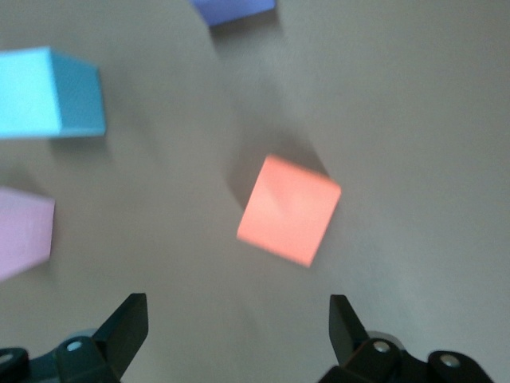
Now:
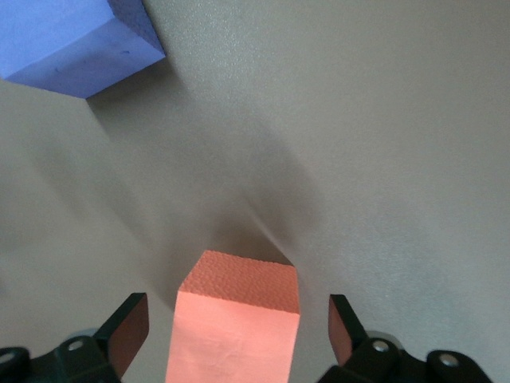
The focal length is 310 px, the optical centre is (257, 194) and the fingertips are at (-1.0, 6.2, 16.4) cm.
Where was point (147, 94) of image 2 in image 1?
[254, 32]
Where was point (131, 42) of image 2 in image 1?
out of view
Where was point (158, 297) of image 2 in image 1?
[229, 190]
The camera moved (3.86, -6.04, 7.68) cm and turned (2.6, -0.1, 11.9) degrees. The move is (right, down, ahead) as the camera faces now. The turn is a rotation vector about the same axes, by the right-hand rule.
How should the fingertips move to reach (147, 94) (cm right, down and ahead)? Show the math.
In image 1: (254, 32)
Lens distortion: small
Without the rotation = (254, 32) rotated by (-2.6, 0.1, -11.9) degrees = (223, 53)
Shift in x = 223 - 147 = 76 px
Pixels from centre = 223 - 257 = -34 px
Depth = (focal length · move right - pixels from centre · move ahead) / shift = (310 · 3.86 - (-34) · 7.68) / 76 = (1196.6 - (-261.12)) / 76 = 1457.72 / 76 = 19.2 cm
Right of the camera = (x - centre x) · depth / focal length = (147 - 257) · 19.2 / 310 = -6.8 cm
Down from the camera = (y - centre y) · depth / focal length = (94 - 194) · 19.2 / 310 = -6.2 cm
Offset = (right, down, depth) - fingertips = (-6.8, -6.2, 19.2) - (-1.0, 6.2, 16.4) = (-5.8, -12.4, 2.8) cm
Between the fingers? no
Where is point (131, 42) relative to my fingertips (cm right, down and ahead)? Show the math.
In image 1: out of view, so can't triangulate
Estimated depth ≈ 15.4 cm
Right of the camera = (x - centre x) · depth / focal length = (131 - 257) · 15.4 / 310 = -6.3 cm
Down from the camera = (y - centre y) · depth / focal length = (42 - 194) · 15.4 / 310 = -7.6 cm
Offset = (right, down, depth) - fingertips = (-6.3, -7.6, 15.4) - (-1.0, 6.2, 16.4) = (-5.3, -13.8, -1.0) cm
Between the fingers? no
